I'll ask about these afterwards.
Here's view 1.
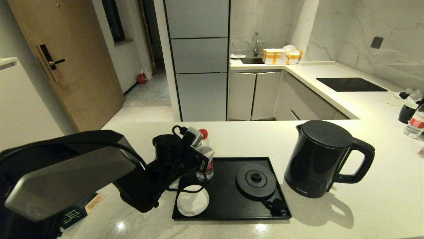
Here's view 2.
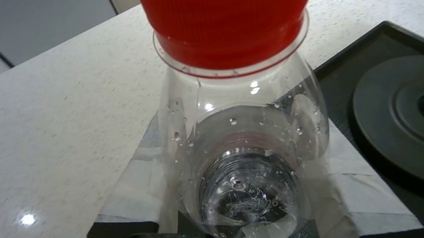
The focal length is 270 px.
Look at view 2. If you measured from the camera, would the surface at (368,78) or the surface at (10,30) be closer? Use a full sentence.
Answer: Of the surface at (368,78) and the surface at (10,30), nearest the camera position is the surface at (368,78).
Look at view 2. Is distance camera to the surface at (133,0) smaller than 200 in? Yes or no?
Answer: yes
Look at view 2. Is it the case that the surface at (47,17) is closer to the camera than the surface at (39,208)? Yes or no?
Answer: no
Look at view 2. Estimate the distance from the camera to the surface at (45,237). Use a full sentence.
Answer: From the lens, the surface at (45,237) is about 10.0 in away.
